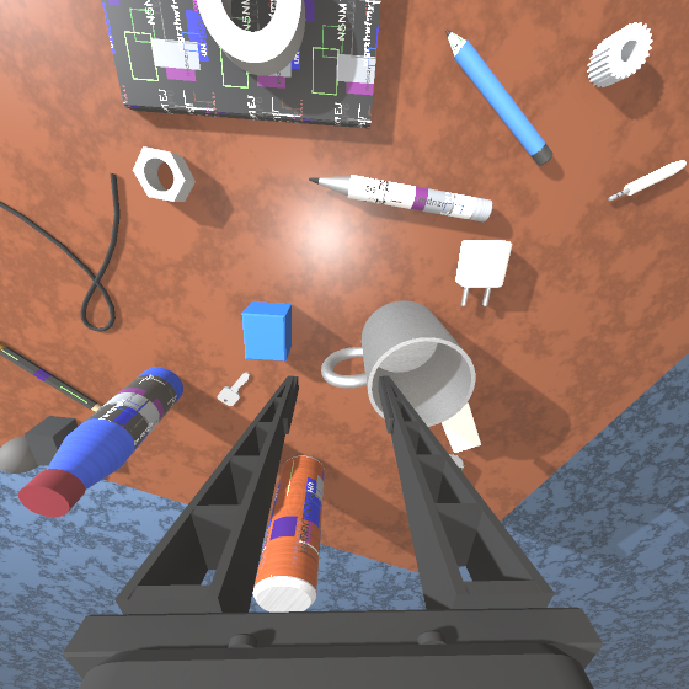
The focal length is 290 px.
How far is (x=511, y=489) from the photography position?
379 millimetres

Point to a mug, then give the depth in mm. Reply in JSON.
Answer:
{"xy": [410, 366], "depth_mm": 296}

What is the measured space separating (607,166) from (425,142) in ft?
0.470

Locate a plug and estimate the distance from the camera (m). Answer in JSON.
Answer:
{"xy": [482, 266], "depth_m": 0.234}

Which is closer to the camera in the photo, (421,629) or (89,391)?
(421,629)

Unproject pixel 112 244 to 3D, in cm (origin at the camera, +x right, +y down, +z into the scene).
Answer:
(-19.5, -8.4, 24.6)

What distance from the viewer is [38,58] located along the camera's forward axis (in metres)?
0.198

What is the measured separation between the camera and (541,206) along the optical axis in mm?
237

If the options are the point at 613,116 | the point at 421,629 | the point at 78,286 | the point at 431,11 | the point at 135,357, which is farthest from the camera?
the point at 135,357

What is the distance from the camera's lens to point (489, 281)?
9.42 inches

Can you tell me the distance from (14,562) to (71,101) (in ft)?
7.607

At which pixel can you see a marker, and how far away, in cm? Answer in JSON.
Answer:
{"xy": [409, 197], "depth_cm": 22.0}

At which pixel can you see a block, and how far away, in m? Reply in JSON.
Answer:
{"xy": [461, 430], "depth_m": 0.298}

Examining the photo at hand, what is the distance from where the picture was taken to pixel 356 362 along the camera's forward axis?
29.9 centimetres

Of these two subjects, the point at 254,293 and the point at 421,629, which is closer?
the point at 421,629

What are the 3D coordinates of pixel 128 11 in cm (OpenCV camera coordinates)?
(-13.3, -20.6, 18.1)

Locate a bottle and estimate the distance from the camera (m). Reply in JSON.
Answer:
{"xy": [102, 443], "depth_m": 0.215}

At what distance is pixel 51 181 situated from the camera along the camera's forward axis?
229 millimetres

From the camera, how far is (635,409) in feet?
3.516

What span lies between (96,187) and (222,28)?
0.151 meters

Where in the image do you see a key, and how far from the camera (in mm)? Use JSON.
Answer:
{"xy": [233, 390], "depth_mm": 310}

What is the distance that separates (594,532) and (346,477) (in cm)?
170.7

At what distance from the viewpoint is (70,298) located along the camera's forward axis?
269mm
